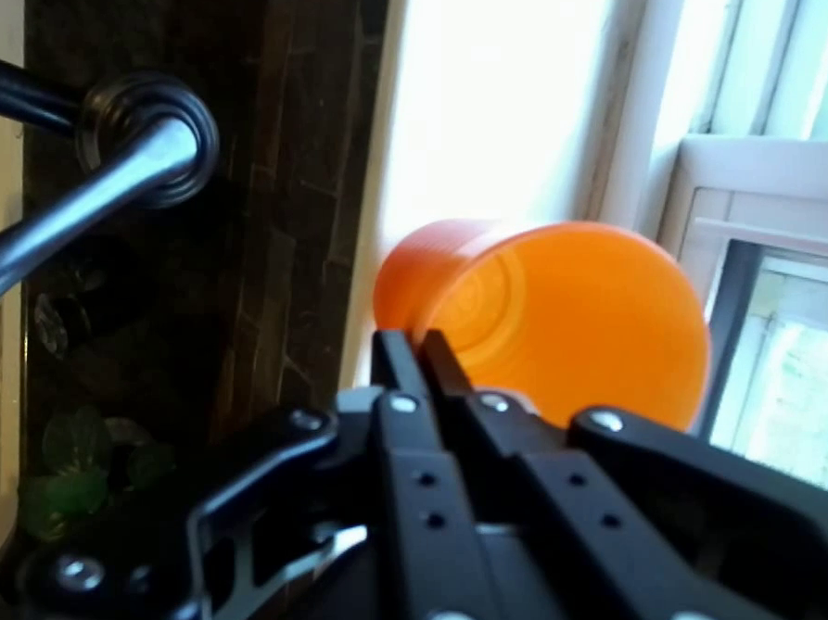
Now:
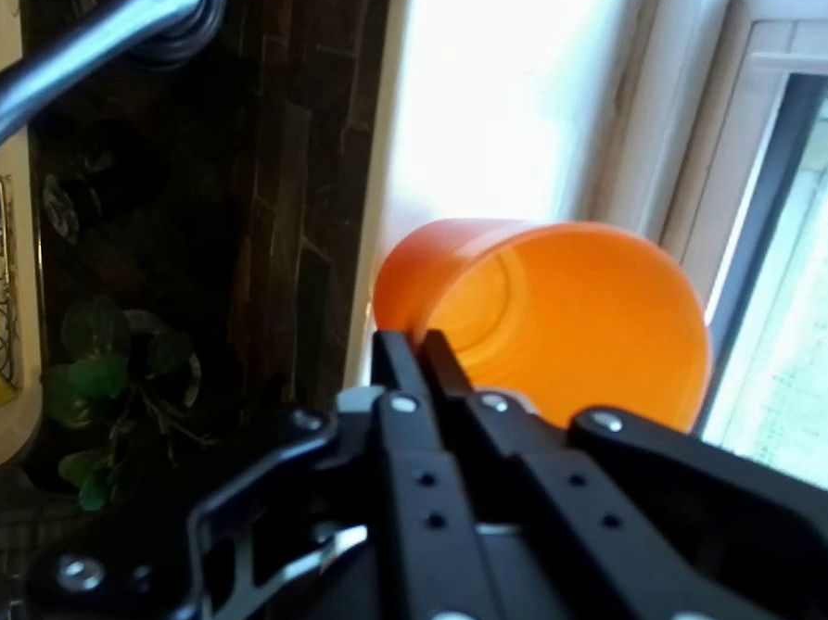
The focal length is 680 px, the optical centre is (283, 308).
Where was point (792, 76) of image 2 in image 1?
[732, 241]
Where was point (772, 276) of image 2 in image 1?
[731, 415]
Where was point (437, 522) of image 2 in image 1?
on the gripper
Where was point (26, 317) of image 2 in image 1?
[7, 423]
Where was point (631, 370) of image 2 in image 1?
hidden
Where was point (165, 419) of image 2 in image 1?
hidden
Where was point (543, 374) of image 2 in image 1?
hidden
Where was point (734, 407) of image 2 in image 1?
hidden
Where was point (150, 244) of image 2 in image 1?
[135, 353]
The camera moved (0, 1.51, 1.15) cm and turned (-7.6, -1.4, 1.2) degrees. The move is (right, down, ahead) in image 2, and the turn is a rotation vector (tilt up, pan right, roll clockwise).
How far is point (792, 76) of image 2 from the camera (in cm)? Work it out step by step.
In image 1: (732, 241)
Lens distortion: small
Corrected for the turn = (732, 241) rotated by (7.6, 1.4, -1.2) degrees = (765, 136)
Shift in y = 136 - 76 = 60 px
Pixels from centre = 136 - 308 = -172 px
Depth = (focal length * move down - pixels from centre * move ahead) / shift = (680 * 1.51 - (-172) * 1.15) / 60 = (1026.8 - (-197.8)) / 60 = 1224.6 / 60 = 20.4 cm
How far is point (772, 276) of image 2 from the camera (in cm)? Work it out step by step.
In image 1: (731, 415)
Lens distortion: small
Corrected for the turn = (731, 415) rotated by (7.6, 1.4, -1.2) degrees = (751, 315)
Shift in y = 315 - 276 = 39 px
Pixels from centre = 315 - 308 = 7 px
Depth = (focal length * move down - pixels from centre * move ahead) / shift = (680 * 1.51 - 7 * 1.15) / 39 = (1026.8 - 8.05) / 39 = 1018.75 / 39 = 26.1 cm
